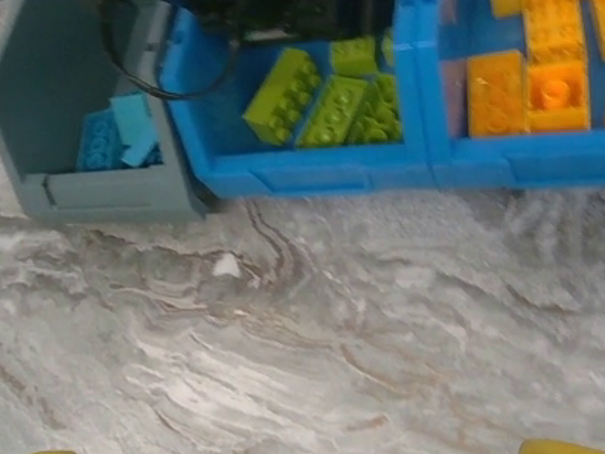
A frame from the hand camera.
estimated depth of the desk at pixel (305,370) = 36.7 cm
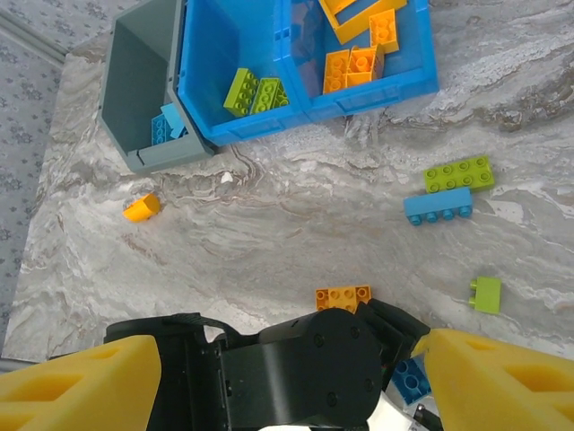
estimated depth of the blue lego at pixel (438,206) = 35.0 cm
